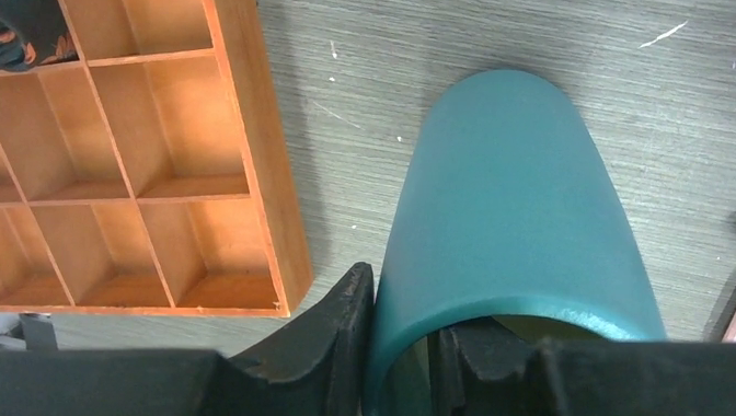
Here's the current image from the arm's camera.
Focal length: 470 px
Query: Compute the depth of the point at (x=228, y=126) in camera coordinates. Use metres.
Result: I'd estimate 0.326 metres.
Query: Distance from camera: which is greater, the point at (x=345, y=377) or the point at (x=668, y=323)?
Result: Probably the point at (x=668, y=323).
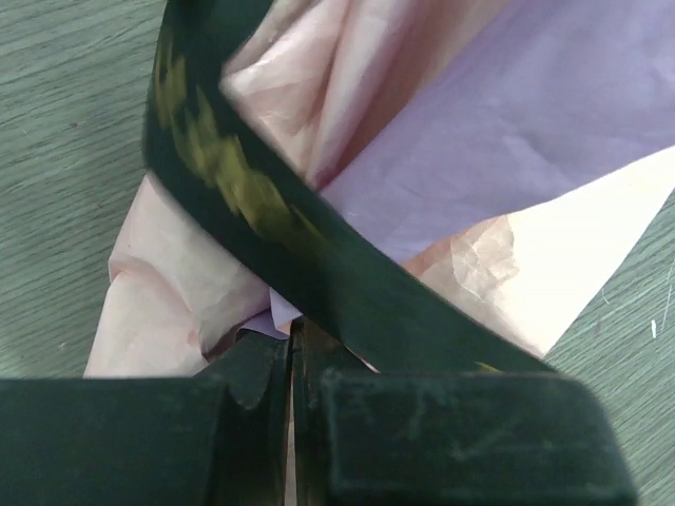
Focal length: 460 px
Query: Compute the depth of the point at (x=502, y=146) in camera coordinates. Use metres.
Result: I'd estimate 0.094 metres.
Query: Distance from camera: which is greater, the point at (x=176, y=225) or the point at (x=471, y=443)?
Result: Probably the point at (x=176, y=225).
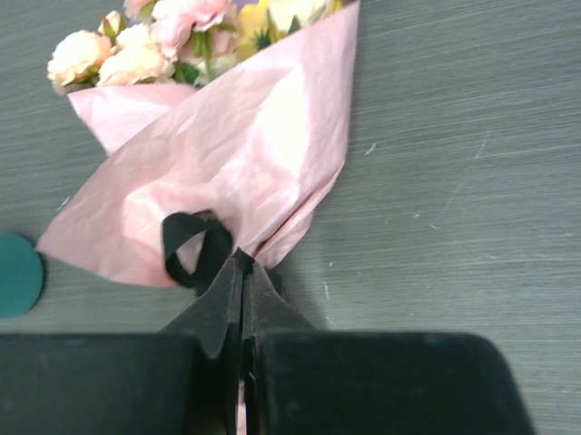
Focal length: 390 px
Query: Compute the depth of the point at (x=351, y=403) in camera coordinates. Use metres.
Result: I'd estimate 0.031 metres.
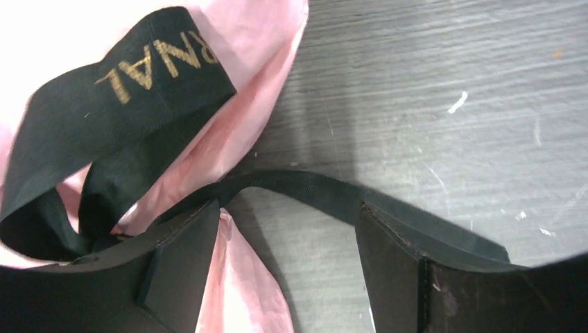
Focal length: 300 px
Query: Compute the depth of the point at (x=264, y=182) in camera coordinates. Use metres.
Result: I'd estimate 0.168 metres.
